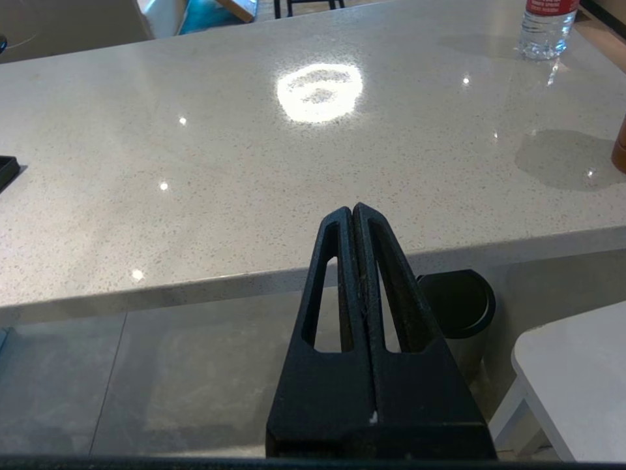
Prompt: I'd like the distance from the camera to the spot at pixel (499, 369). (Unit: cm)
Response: Estimated at 98cm.

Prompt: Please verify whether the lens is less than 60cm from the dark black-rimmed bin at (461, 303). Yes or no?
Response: no

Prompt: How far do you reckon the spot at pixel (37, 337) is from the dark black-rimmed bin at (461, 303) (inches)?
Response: I get 51in.

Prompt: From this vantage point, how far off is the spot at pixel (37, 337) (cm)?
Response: Roughly 134cm from the viewpoint.

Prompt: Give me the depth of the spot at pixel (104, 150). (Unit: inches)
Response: Its depth is about 22in.

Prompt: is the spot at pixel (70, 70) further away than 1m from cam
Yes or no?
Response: no

